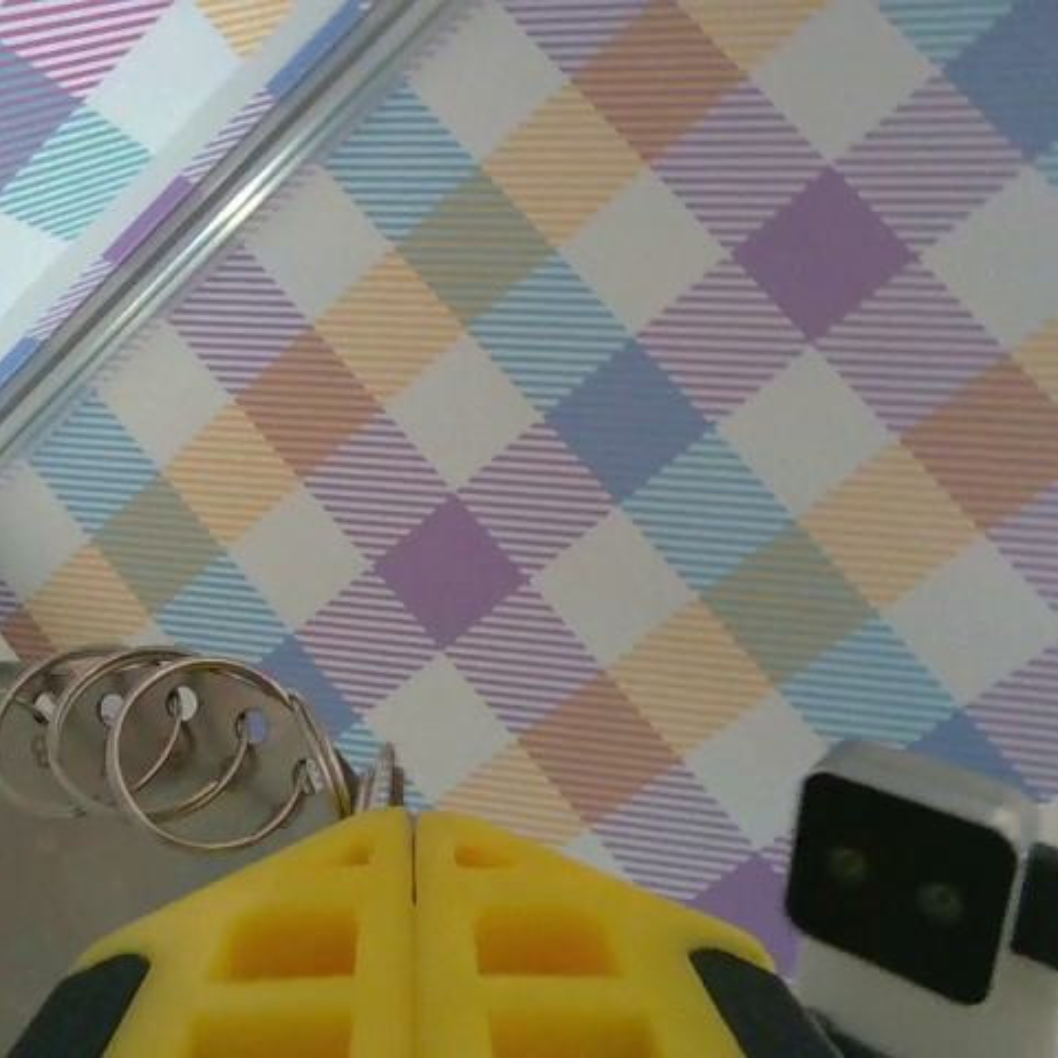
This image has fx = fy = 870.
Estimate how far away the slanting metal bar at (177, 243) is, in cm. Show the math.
Physical span ≈ 4.7 cm
Endpoints: (159, 225), (204, 270)
Span in the image = √((204 - 159)² + (270 - 225)²) = 64 px
Depth = focal length · physical span / span in the image = 870 · 4.7 / 64 = 63.9 cm
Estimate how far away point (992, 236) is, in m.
0.580
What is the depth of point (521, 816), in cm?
67.5
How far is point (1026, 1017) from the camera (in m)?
0.170
